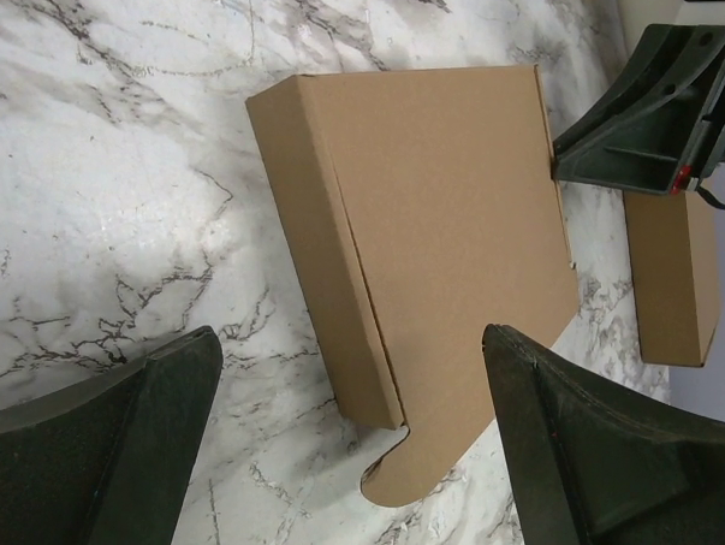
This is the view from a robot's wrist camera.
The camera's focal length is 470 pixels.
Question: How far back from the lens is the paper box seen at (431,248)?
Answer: 7.7 inches

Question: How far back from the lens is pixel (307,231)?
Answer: 6.8 inches

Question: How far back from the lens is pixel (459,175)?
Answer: 8.5 inches

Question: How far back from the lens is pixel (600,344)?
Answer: 17.6 inches

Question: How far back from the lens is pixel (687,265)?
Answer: 19.6 inches

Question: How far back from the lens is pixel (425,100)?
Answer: 7.9 inches

